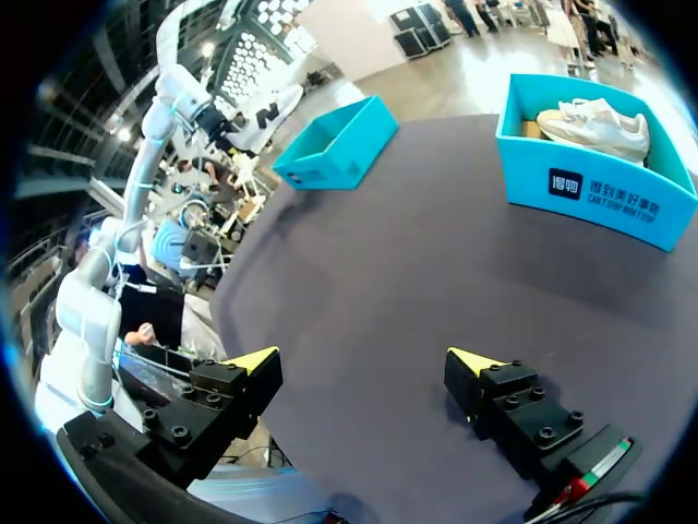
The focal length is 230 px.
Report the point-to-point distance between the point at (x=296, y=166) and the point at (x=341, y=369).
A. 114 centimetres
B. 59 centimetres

B

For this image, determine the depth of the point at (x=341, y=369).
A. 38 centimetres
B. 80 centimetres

A

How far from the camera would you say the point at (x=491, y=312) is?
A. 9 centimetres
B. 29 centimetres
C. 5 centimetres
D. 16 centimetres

B

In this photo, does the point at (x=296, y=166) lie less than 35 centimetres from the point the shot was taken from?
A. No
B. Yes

A

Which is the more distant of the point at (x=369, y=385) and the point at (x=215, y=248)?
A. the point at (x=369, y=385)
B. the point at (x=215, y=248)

B

